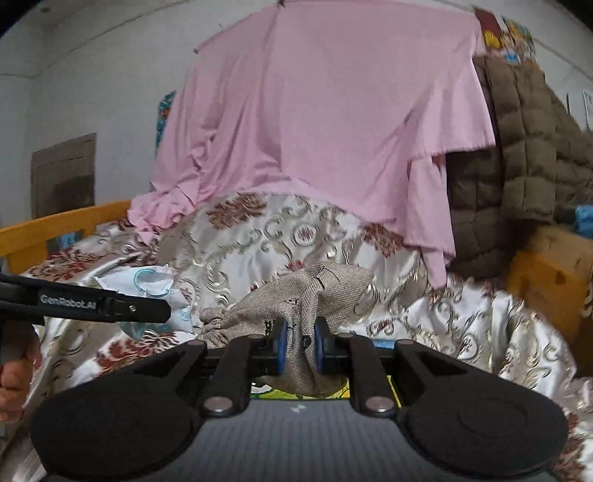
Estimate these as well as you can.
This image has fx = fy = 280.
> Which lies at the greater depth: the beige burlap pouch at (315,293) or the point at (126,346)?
I'd go with the point at (126,346).
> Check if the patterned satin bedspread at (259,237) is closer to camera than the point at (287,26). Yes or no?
yes
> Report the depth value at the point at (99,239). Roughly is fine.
Looks like 54 cm.
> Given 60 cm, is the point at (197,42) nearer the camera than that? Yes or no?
no
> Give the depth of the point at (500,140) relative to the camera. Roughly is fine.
I'd estimate 48 cm.
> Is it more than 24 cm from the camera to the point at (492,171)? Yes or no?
yes
